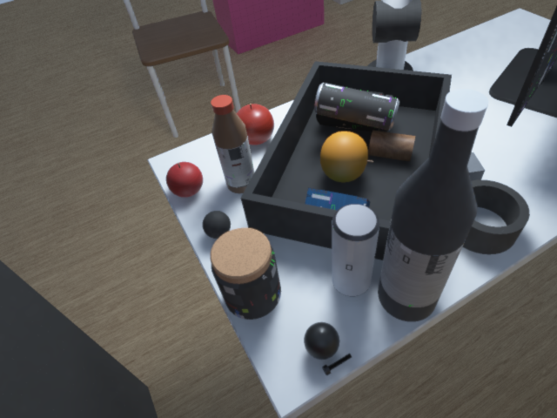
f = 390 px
I need to know: is the cylinder @ [391, 145] over 0.4 m from the camera? Return JSON.
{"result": true}
I need to know: is the bolt @ [335, 364] over 0.2 m from the camera? Return JSON.
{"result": true}
I need to know: is the point at [265, 99] over 1 m from the camera? Return JSON.
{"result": true}
I need to know: is the ball @ [321, 340] over 0.3 m from the camera? Return JSON.
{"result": true}
I need to know: is the point at [239, 326] over 1.1 m from the camera? Return JSON.
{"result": false}
I need to know: is the point at [486, 178] over 1 m from the camera? Return JSON.
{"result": false}
Work out how far the ball @ [321, 340] is from the point at [526, 60]. Measure in m. Return JSON.
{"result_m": 0.774}
Tell me the distance from the camera to the point at [489, 200]. Measure in m. Return JSON.
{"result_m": 0.578}
